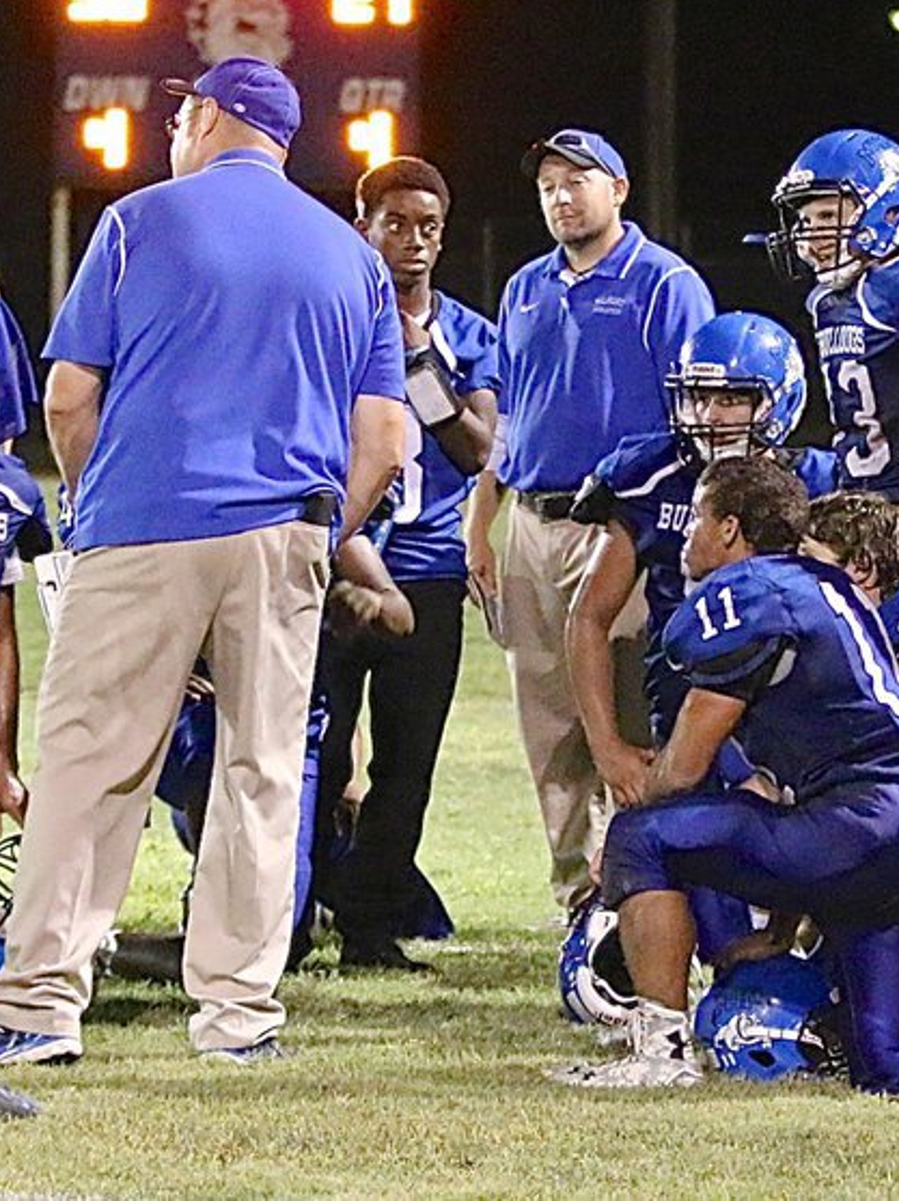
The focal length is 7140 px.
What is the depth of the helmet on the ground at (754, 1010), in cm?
1425.8
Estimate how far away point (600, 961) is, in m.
15.32
